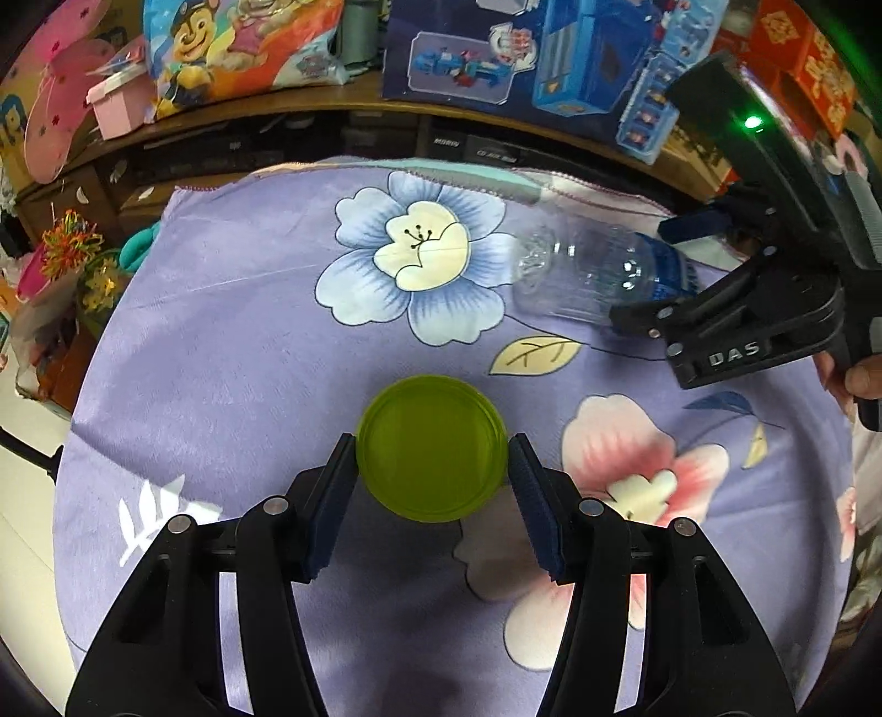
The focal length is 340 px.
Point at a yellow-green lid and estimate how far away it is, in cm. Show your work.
Position in the image: (430, 449)
Edges: (431, 375), (431, 522)
Apparent size = 522 - 375 = 147 px
True size ≈ 5.3 cm
Distance = focal length * true size / apparent size = 340 * 5.3 / 147 = 12.3 cm
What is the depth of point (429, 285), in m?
0.206
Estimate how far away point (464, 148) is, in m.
0.419
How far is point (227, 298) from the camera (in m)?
0.174
